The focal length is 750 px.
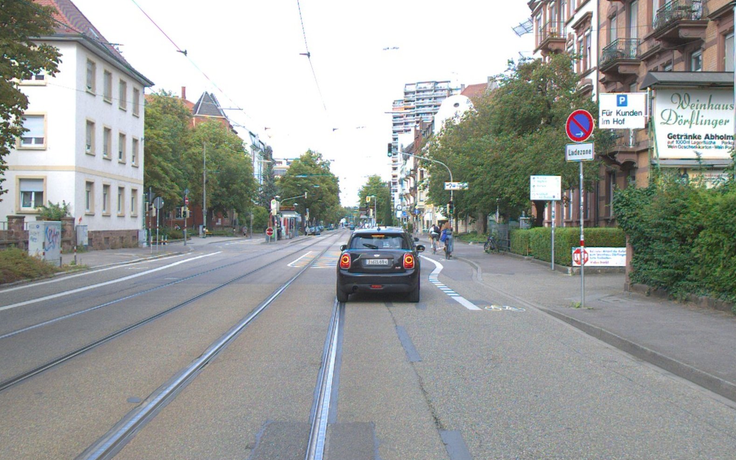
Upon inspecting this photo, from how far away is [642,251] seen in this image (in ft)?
54.7

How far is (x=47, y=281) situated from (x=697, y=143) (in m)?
17.3

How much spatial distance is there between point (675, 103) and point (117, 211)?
34.5m

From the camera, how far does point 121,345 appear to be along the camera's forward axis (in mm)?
9740

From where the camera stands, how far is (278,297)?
1664 centimetres

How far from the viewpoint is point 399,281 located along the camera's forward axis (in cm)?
1482

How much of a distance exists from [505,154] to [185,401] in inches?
1090

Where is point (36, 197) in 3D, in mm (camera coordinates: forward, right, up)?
(37526, -16439, 1522)

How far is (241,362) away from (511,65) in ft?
96.5

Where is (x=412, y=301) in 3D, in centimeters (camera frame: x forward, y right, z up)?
(1542, 91, -139)

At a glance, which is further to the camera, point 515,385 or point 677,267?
point 677,267

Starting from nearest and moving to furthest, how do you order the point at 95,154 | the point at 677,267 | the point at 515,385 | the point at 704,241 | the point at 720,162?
1. the point at 515,385
2. the point at 704,241
3. the point at 677,267
4. the point at 720,162
5. the point at 95,154

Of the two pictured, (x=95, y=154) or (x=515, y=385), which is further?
(x=95, y=154)

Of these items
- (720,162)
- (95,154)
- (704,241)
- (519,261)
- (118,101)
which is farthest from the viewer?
(118,101)

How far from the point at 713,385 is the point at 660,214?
7.45 metres

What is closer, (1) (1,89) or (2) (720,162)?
(2) (720,162)

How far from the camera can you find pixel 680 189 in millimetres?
14012

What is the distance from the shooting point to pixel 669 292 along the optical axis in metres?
15.1

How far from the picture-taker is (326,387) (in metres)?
7.24

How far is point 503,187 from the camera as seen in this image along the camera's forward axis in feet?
108

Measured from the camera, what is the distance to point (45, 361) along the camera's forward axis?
8.63 meters

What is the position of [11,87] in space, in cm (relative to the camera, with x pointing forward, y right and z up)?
(2066, -974, 372)

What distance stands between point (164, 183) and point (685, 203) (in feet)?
196
